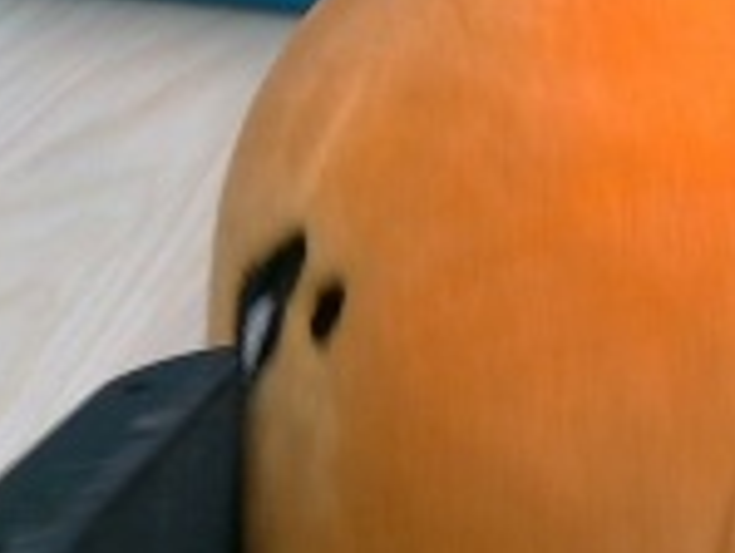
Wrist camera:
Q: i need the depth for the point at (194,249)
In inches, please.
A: Approximately 9.0 in.
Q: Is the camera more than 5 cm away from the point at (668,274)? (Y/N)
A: Y.
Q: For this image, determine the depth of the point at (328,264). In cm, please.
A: Approximately 8.2 cm.
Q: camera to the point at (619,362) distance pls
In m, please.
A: Approximately 0.068 m.
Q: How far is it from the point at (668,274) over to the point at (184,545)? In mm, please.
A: Approximately 40 mm.
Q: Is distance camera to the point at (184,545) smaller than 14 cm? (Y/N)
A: Y.
